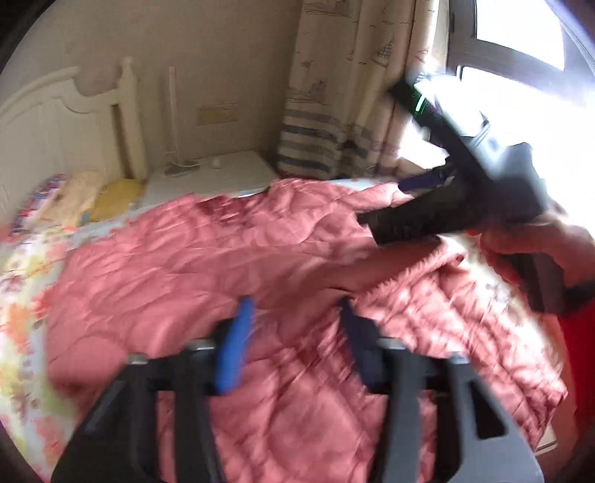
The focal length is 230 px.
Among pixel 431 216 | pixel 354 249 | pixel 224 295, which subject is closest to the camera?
pixel 431 216

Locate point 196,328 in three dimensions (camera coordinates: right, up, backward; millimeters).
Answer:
(-97, -80, -197)

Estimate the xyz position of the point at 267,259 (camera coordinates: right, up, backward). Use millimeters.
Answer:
(-34, -17, -273)

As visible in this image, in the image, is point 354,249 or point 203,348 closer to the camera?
point 203,348

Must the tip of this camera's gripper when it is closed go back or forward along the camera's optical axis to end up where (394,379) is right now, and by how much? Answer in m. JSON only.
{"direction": "back", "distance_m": 0.069}

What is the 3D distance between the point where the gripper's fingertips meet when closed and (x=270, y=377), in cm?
8.3

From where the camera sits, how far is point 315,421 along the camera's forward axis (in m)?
0.140

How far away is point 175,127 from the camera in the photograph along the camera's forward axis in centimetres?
81.0

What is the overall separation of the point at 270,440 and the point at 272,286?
6.10 inches

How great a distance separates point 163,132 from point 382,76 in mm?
922

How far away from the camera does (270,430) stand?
13.1cm

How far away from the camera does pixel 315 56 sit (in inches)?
24.53

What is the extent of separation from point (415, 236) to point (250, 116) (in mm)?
1077

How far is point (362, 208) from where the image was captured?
0.347 meters

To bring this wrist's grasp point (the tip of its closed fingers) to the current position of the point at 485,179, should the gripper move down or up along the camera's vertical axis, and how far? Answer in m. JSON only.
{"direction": "up", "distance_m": 0.072}

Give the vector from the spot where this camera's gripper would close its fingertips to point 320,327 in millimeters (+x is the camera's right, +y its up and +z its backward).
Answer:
(21, -37, -64)

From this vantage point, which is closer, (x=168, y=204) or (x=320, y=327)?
(x=320, y=327)

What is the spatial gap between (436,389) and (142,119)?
1.188m

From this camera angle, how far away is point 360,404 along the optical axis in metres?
0.149

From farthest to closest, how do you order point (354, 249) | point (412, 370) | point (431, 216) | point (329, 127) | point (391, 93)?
point (329, 127) > point (354, 249) > point (431, 216) > point (391, 93) > point (412, 370)

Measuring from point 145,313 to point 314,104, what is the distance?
828 millimetres

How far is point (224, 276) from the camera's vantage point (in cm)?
25.2

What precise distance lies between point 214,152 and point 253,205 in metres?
0.818

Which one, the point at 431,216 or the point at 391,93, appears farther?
the point at 431,216

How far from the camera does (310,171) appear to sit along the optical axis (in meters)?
0.852

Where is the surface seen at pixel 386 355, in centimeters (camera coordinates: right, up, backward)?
(3.4, -4.2, -7.6)

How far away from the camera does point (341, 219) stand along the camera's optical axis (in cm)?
32.5
